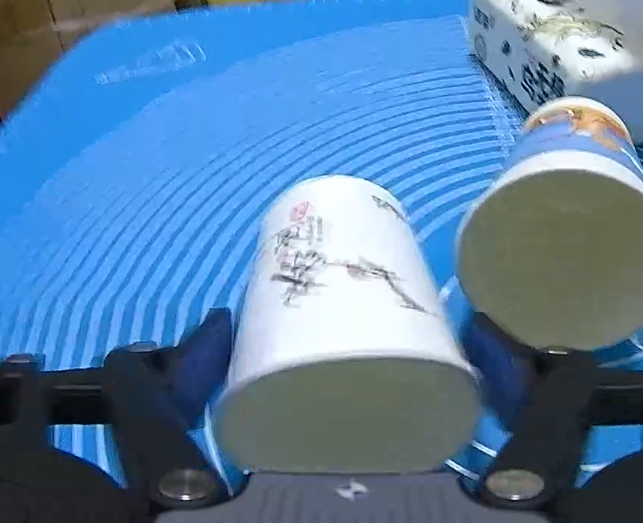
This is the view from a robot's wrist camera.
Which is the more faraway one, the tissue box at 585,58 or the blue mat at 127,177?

The blue mat lies farther out.

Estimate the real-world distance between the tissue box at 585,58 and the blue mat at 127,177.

Just about 23.8 cm.

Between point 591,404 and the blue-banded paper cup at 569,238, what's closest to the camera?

Going with point 591,404.

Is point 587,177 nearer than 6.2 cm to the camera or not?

No.

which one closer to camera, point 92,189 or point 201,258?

The closer one is point 201,258.

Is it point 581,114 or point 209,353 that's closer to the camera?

Point 209,353 sits closer.

